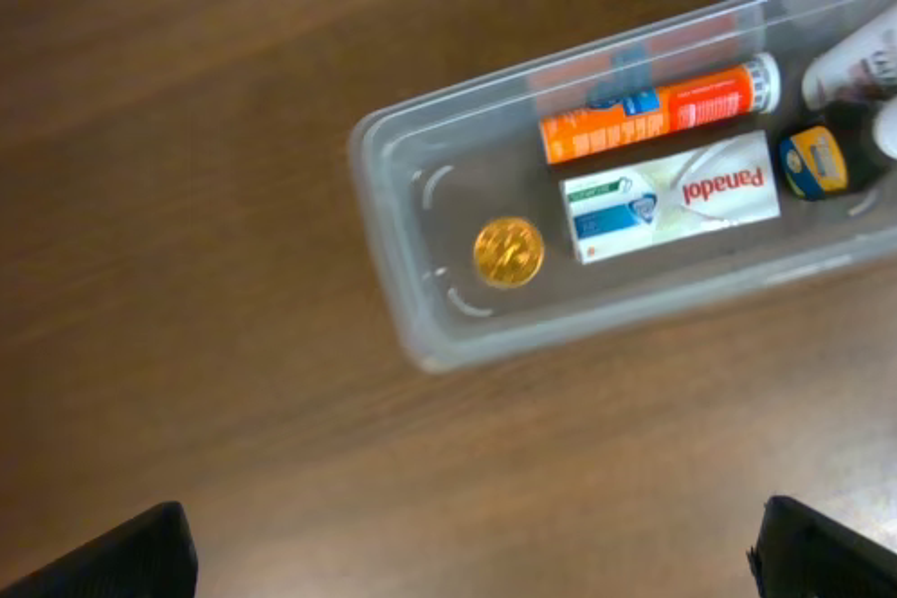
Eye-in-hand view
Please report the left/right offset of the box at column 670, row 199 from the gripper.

11 centimetres to the right.

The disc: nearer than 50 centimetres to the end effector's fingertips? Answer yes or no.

Yes.

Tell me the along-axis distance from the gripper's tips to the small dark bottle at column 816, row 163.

26 centimetres.

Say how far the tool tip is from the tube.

31 centimetres.

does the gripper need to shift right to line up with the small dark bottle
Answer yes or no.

Yes.

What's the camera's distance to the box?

35 centimetres.

